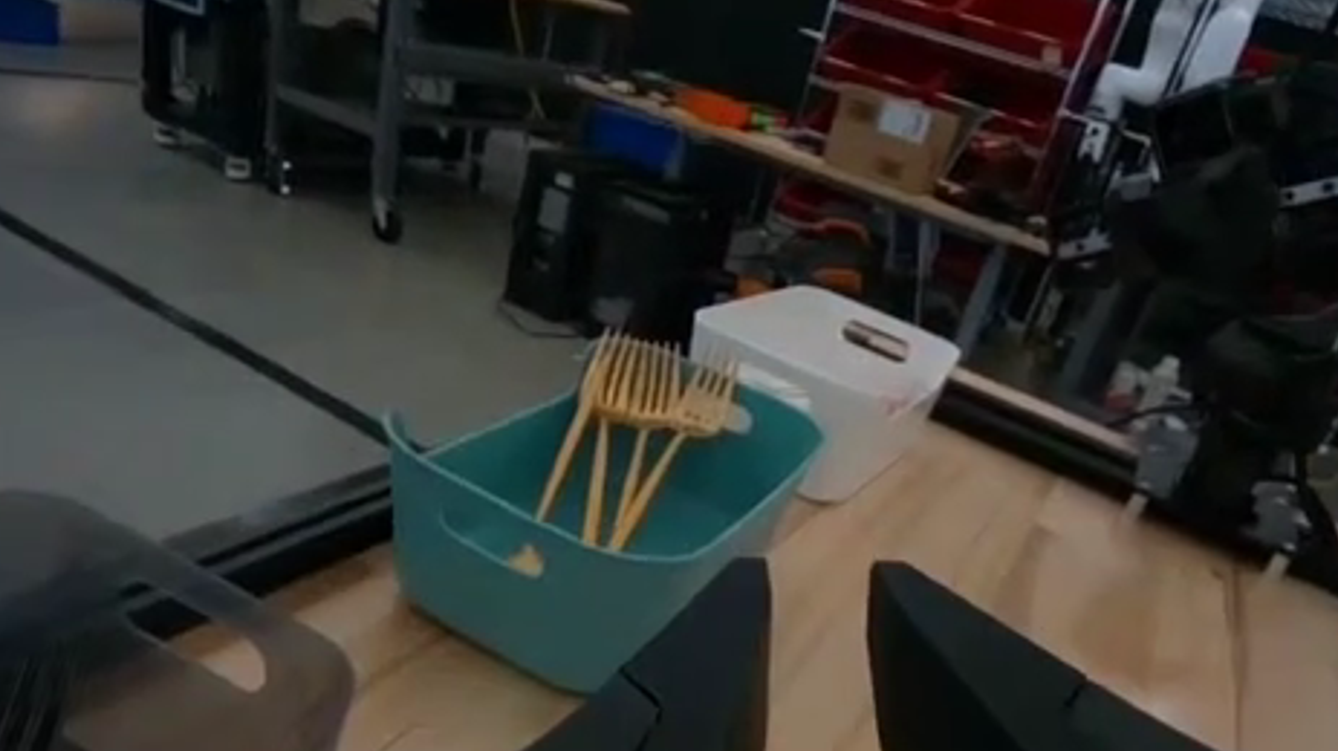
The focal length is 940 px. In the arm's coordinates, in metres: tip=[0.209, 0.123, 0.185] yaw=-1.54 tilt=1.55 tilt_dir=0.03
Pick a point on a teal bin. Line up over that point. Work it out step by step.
Teal bin: at (562, 610)
Where the gripper would land: below the image
Error right in the image ≈ -0.045 m
Error up in the image ≈ 0.195 m
Image right, in the arm's axes = (cos(yaw), sin(yaw)) = (cos(-1.54), sin(-1.54)) = (0.031, -1.000)
Image up, in the arm's axes = (-sin(yaw), cos(yaw)) = (1.000, 0.031)
Move = error right × image right + error up × image up = -0.045 × (0.031, -1.000) + 0.195 × (1.000, 0.031) = (0.194, 0.051) m
Goal = tip + move = (0.209, 0.123) + (0.194, 0.051) = (0.403, 0.174) m
Length of the move = √(0.194² + 0.051²) = 0.201 m
Already lined up (within 0.02 m)? 0.201 ≥ 0.02, so no
